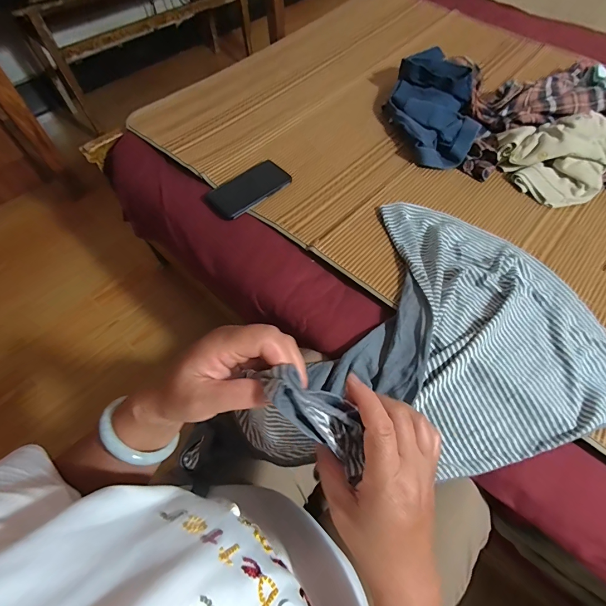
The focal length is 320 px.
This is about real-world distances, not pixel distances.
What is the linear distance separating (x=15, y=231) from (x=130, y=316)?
0.68 m

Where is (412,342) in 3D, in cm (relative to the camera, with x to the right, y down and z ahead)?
(15.5, 5.5, 45.6)

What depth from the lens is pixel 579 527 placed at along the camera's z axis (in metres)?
0.38

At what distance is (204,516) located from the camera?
0.26 metres

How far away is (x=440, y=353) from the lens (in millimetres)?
453

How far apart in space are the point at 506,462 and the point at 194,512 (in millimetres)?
361

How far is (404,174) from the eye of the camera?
64.3cm

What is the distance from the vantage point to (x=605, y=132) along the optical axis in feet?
1.97

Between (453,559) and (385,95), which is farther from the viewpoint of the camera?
(385,95)

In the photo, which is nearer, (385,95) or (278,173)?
(278,173)

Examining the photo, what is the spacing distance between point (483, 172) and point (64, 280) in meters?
1.27

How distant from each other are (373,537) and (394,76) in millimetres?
942

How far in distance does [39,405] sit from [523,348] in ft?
3.72

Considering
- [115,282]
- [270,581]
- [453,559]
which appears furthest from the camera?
[115,282]

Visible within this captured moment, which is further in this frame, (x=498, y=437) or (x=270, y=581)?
(x=498, y=437)

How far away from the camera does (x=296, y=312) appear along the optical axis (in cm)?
51.2

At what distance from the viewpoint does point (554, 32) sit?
3.083 feet

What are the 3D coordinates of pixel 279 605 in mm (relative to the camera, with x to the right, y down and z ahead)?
(-16, 213, 228)

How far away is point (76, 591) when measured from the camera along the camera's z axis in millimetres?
176

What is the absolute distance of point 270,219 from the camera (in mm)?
583

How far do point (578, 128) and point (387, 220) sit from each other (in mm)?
407

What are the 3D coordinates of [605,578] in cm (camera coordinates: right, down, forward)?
(33.1, 30.2, 35.4)

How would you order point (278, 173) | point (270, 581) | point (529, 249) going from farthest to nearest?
1. point (278, 173)
2. point (529, 249)
3. point (270, 581)
